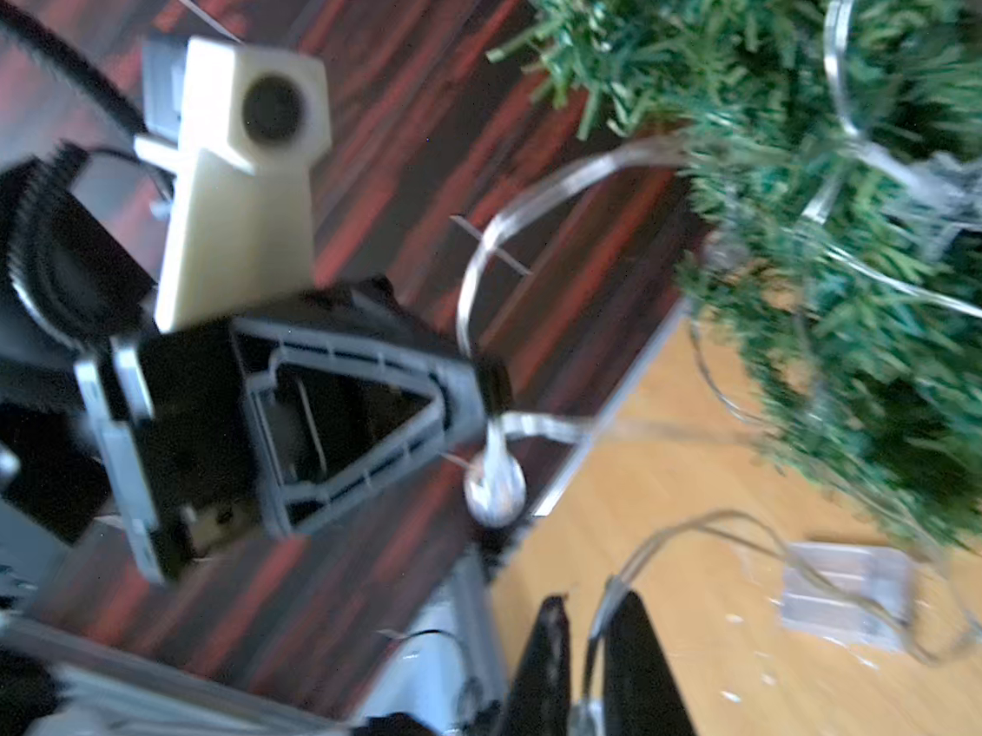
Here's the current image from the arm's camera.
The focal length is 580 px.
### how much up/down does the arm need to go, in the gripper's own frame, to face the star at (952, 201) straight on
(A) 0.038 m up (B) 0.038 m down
A

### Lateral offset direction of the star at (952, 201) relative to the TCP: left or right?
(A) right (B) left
A

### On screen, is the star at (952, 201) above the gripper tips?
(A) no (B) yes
B

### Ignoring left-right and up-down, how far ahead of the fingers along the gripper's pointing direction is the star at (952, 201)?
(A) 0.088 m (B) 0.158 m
A

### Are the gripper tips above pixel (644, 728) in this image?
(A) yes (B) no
A

